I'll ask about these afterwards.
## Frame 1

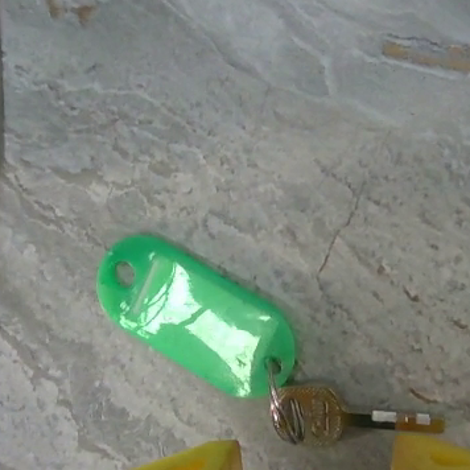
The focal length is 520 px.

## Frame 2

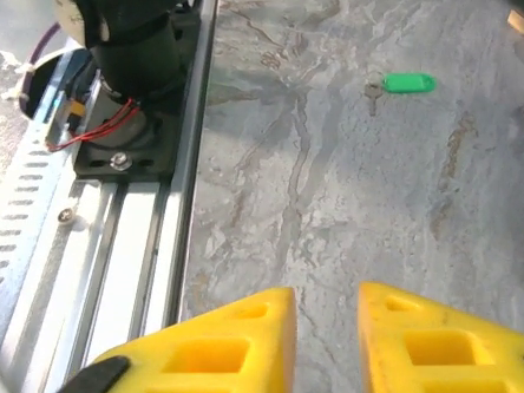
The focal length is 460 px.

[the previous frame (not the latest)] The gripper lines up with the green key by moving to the left.
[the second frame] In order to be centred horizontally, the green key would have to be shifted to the left.
